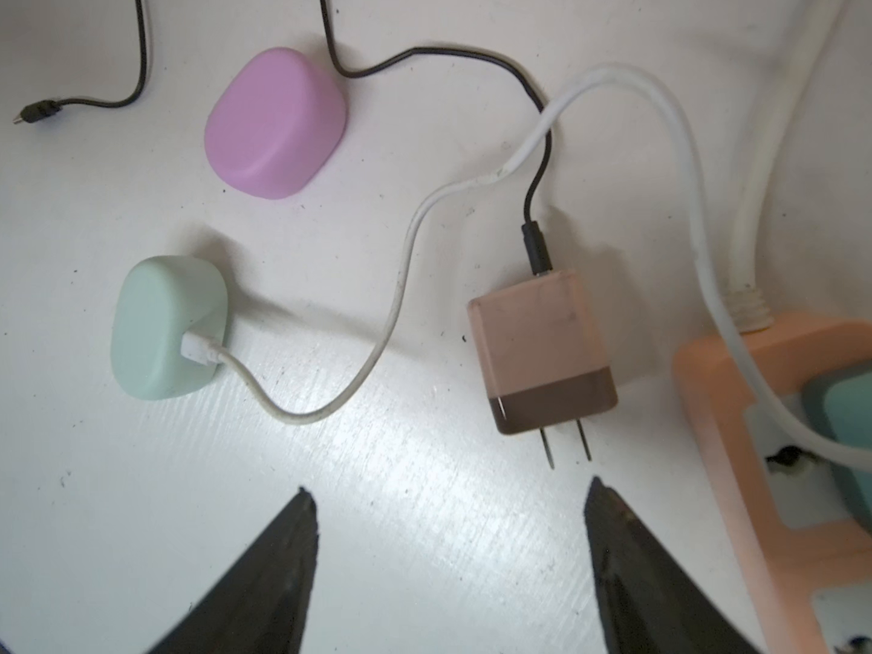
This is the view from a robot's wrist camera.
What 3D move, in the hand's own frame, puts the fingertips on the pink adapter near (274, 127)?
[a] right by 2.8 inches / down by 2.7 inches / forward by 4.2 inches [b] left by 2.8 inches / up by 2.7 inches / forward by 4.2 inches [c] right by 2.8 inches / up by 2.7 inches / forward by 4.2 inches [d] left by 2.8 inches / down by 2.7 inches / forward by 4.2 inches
b
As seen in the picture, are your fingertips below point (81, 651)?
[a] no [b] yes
a
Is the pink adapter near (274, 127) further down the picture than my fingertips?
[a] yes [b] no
b
